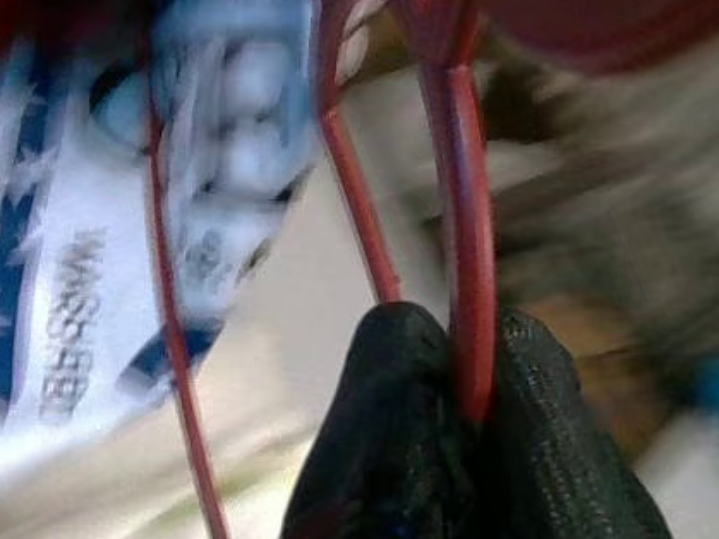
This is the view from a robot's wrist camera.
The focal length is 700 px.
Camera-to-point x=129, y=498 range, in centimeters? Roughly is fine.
approximately 29 cm
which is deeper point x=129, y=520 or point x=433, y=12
point x=129, y=520
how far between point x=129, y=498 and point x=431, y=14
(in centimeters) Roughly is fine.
approximately 27 cm
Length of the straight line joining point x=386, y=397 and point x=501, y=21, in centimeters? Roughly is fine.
approximately 4 cm
